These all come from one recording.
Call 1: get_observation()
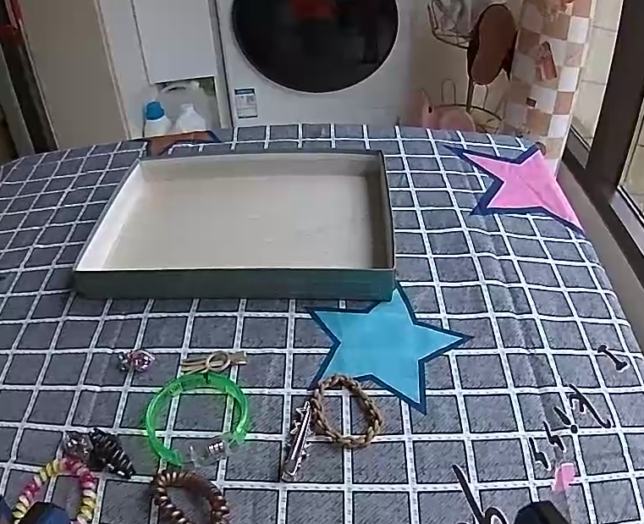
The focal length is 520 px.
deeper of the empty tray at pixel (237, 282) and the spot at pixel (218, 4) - the spot at pixel (218, 4)
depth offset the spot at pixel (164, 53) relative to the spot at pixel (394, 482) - 49 inches
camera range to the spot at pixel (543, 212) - 22 inches
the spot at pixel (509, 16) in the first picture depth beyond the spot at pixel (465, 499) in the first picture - 35 inches
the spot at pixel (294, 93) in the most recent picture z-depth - 65 inches
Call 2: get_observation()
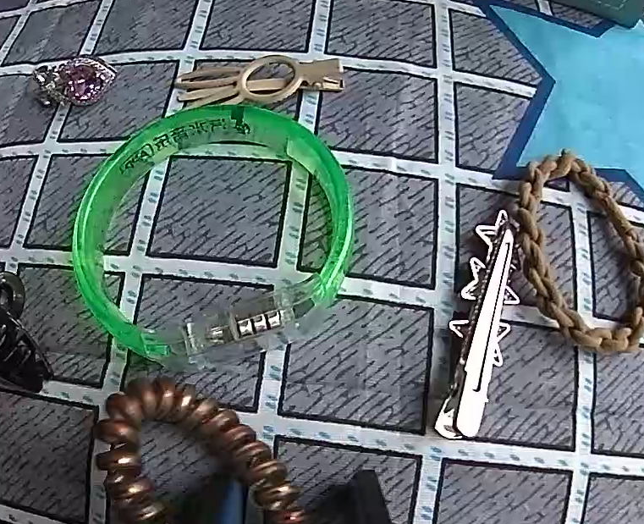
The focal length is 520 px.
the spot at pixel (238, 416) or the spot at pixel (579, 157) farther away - the spot at pixel (579, 157)
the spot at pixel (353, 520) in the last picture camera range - 4 inches
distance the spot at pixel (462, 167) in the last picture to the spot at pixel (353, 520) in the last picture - 4 inches
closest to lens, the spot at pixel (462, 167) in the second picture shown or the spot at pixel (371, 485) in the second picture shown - the spot at pixel (371, 485) in the second picture shown
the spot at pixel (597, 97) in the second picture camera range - 6 inches
